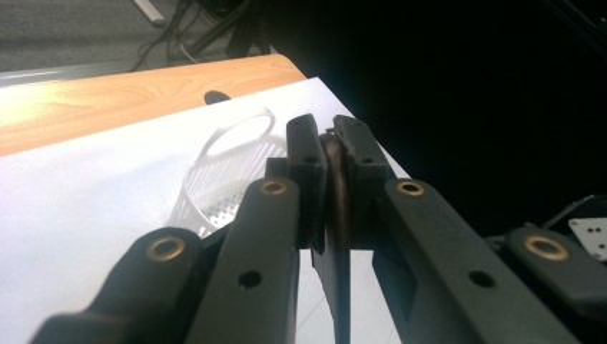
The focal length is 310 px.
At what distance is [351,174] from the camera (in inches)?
3.54

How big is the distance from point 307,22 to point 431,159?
2.555 feet

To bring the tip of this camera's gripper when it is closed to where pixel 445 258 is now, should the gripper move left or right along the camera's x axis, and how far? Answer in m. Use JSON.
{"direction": "right", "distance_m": 0.022}

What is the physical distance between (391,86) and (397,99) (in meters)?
0.055

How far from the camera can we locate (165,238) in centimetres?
6.5

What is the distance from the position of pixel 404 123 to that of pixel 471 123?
9.39 inches

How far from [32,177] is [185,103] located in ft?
0.705

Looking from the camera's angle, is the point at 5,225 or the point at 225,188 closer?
the point at 5,225

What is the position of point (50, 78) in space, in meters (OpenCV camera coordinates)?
(-0.862, -0.321, 1.050)

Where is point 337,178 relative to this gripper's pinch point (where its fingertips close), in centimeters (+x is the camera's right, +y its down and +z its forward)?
(0.5, 0.7, -1.5)

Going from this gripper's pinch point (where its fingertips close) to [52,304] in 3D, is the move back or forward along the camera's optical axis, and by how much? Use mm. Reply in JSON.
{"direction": "forward", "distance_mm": 131}

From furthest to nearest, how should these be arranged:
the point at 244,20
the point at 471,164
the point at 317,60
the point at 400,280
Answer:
the point at 244,20 > the point at 317,60 > the point at 471,164 > the point at 400,280

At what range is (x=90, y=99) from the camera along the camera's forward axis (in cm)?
37.9

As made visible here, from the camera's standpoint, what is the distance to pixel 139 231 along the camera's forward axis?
0.301 meters

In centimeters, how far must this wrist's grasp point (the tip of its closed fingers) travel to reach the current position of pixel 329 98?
54.7

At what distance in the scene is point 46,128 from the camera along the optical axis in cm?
33.1

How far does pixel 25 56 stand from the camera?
1050 millimetres

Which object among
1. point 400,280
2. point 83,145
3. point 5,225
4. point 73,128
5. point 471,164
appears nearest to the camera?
point 400,280

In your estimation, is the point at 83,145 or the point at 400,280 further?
the point at 83,145

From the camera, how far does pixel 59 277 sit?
0.819 feet

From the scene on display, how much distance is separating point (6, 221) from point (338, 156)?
0.989 ft

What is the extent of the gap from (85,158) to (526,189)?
1.255 metres

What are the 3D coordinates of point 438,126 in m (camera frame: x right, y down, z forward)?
(0.508, -0.171, 1.165)

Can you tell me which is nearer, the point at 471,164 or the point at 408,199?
the point at 408,199

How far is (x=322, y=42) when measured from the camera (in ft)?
4.309

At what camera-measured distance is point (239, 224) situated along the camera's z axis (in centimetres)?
6.8

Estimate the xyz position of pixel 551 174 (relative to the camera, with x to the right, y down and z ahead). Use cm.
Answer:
(81.7, 0.6, 101.4)
